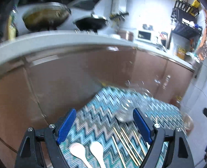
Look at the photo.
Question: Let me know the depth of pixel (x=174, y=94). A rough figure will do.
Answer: About 89cm.

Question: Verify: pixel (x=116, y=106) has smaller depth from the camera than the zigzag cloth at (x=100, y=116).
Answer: No.

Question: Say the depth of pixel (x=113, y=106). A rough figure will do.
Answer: About 45cm.

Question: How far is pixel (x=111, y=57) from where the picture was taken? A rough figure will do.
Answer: About 54cm.

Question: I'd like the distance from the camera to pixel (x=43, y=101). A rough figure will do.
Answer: About 24cm.

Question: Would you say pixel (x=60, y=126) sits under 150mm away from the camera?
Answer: Yes.

